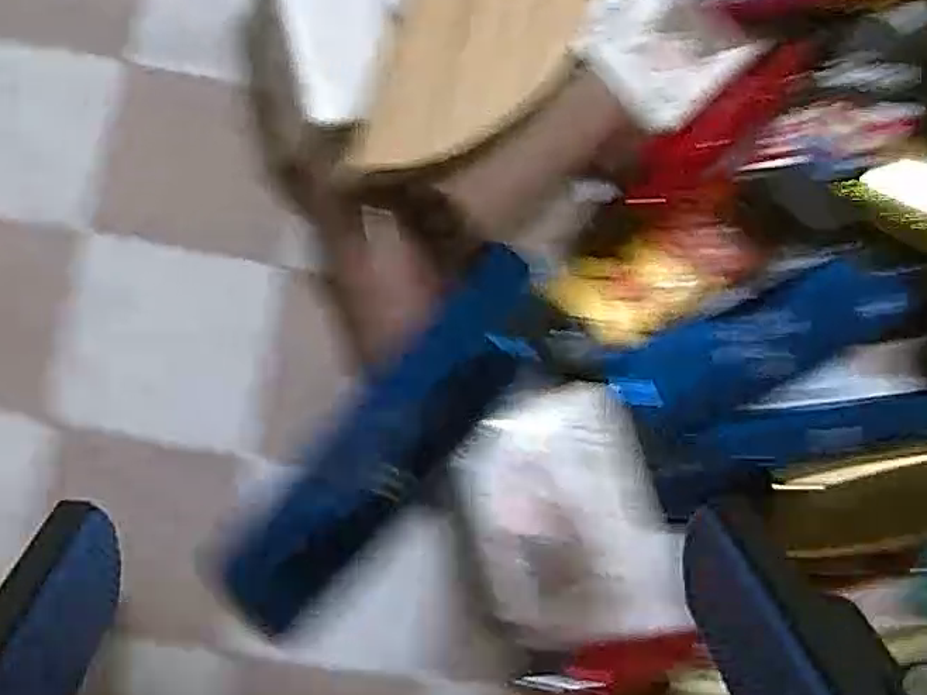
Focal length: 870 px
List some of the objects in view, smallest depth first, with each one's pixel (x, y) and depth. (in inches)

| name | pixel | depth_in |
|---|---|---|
| brown cardboard tube | [499, 191] | 6.0 |
| red candy wrapper | [674, 167] | 6.3 |

